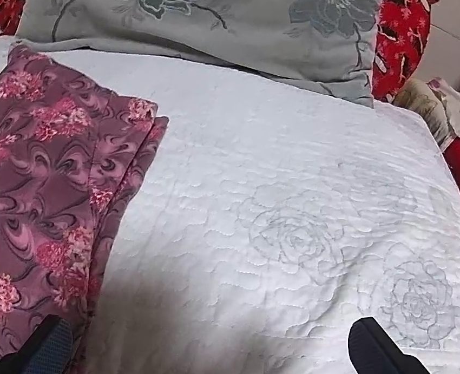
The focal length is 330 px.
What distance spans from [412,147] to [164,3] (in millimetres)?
423

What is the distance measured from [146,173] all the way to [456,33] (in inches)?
37.97

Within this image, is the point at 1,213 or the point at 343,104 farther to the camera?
the point at 343,104

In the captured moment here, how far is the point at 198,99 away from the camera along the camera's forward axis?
0.404m

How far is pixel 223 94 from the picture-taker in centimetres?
42.8

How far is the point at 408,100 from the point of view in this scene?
2.545 ft

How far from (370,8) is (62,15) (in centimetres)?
50.2

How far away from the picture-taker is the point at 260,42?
0.468 m

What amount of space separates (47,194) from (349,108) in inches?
16.75

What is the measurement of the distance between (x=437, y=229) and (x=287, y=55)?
323 mm

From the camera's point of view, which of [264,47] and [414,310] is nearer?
[414,310]

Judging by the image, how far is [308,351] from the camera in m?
0.199

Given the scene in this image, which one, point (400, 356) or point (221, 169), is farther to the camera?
point (221, 169)

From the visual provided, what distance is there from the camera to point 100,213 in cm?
21.3

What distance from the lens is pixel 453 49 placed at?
75.5cm

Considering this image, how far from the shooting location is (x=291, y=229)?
10.76 inches

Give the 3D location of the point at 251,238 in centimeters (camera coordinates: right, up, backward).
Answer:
(1.7, -4.0, -26.0)

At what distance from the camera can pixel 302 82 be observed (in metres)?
0.500

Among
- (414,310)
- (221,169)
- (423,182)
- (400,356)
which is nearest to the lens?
(400,356)

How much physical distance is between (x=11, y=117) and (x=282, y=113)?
0.314 m

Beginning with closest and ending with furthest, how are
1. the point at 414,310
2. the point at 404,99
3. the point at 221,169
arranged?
1. the point at 414,310
2. the point at 221,169
3. the point at 404,99

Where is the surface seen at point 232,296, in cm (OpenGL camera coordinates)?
(0.2, -7.6, -22.2)

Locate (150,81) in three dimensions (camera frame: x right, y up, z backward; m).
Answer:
(-0.105, 0.145, -0.426)
